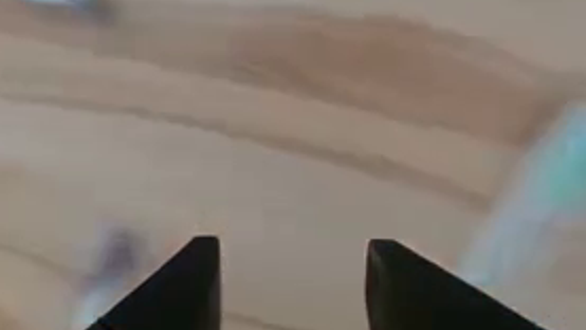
What's the distance to the spot at (356, 240) from the camera position? A rough figure will do.
=> ~23cm
Give me the depth of the spot at (348, 119). A rough figure will do.
=> ~23cm
Could you estimate how far the spot at (356, 322) is from the camera? A rough figure will do.
=> ~24cm
